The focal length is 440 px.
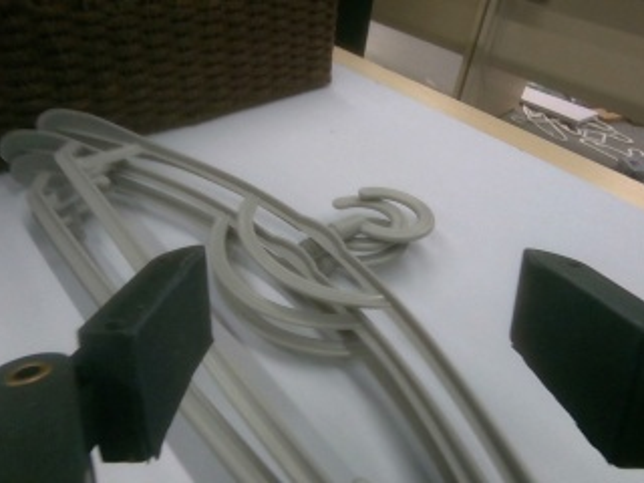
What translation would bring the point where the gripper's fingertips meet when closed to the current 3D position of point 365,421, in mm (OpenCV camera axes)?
(13, 82, 101)

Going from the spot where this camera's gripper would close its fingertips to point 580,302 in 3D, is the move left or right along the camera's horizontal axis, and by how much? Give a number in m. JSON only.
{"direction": "right", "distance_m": 0.040}

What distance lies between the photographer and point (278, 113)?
0.453 metres

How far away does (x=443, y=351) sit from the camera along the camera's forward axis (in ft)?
0.815

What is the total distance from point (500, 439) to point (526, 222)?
0.643 ft

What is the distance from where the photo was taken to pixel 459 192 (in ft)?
1.226

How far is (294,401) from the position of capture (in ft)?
0.715

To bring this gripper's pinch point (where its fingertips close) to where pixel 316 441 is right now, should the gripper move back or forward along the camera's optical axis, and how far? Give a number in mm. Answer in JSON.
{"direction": "forward", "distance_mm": 91}

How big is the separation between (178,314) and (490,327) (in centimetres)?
22.8

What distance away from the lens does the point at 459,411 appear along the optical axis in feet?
0.731

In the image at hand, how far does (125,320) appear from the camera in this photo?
0.226 feet

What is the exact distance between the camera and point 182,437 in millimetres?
199

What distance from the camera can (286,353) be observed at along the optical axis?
23.9 centimetres

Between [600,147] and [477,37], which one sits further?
[600,147]

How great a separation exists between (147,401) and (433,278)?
245 mm

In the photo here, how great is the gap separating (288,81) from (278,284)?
28.1 cm

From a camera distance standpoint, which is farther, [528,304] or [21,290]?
[21,290]

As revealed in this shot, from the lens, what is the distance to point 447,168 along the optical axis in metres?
0.402

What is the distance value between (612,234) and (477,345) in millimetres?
181

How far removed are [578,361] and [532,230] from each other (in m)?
0.287

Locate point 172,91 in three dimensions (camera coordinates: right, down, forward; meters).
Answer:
(-0.133, -0.133, 0.388)

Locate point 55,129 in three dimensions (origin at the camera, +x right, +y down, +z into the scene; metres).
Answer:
(-0.198, -0.083, 0.322)

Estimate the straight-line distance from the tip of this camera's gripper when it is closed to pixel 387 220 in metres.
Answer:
0.209

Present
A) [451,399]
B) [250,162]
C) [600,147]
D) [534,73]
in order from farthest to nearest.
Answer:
[600,147], [534,73], [250,162], [451,399]

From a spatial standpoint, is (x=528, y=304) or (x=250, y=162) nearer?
(x=528, y=304)

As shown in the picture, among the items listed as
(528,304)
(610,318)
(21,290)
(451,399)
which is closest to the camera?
(610,318)

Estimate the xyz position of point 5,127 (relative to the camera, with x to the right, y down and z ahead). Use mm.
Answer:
(-234, -84, 320)
